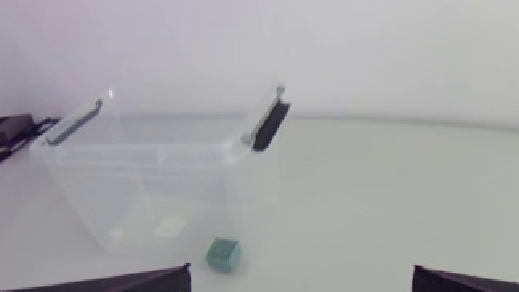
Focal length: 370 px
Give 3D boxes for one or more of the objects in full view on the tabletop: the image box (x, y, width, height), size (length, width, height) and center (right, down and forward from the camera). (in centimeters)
green toy block: [207, 239, 35, 34], [3.8, 1.3, 4.2], [-4.1, 12.7, 39.9] cm

